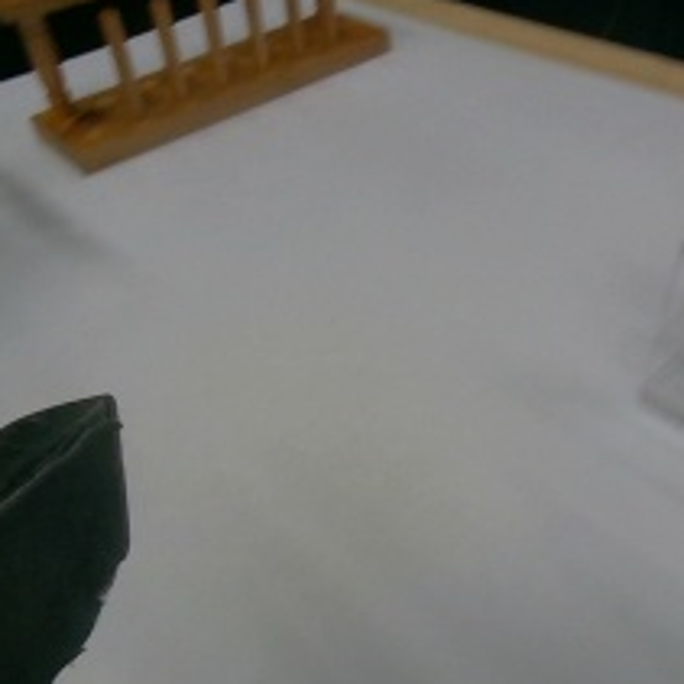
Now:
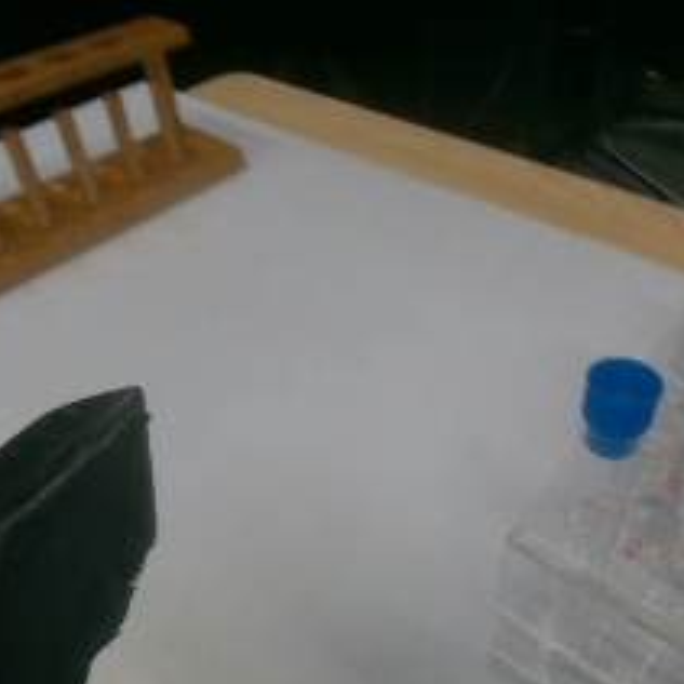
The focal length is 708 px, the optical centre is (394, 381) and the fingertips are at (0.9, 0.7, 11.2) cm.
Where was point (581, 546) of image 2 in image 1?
out of view
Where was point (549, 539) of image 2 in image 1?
out of view
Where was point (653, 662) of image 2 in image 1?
out of view
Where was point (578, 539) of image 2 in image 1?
out of view
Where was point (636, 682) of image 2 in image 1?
out of view
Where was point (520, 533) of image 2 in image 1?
out of view
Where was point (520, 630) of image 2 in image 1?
[680, 354]
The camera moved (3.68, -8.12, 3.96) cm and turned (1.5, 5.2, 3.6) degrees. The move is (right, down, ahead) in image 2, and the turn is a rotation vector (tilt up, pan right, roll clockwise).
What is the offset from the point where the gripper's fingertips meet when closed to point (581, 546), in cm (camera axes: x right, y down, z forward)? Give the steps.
In image 1: out of view, so can't triangulate
Estimated depth: about 17.7 cm
Right of the camera = (x - centre x) * depth / focal length = (581 - 394) * 17.7 / 708 = 4.7 cm
Down from the camera = (y - centre y) * depth / focal length = (546 - 381) * 17.7 / 708 = 4.1 cm
Offset = (right, down, depth) - fingertips = (4.7, 4.1, 17.7) - (0.9, 0.7, 11.2) = (3.8, 3.4, 6.5) cm
Would the fingertips close on that exact spot? no
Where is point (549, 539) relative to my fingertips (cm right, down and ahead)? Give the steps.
In image 1: out of view, so can't triangulate
Estimated depth: about 17.8 cm
Right of the camera = (x - centre x) * depth / focal length = (549 - 394) * 17.8 / 708 = 3.9 cm
Down from the camera = (y - centre y) * depth / focal length = (539 - 381) * 17.8 / 708 = 4.0 cm
Offset = (right, down, depth) - fingertips = (3.9, 4.0, 17.8) - (0.9, 0.7, 11.2) = (3.0, 3.3, 6.6) cm
Would the fingertips close on that exact spot? no
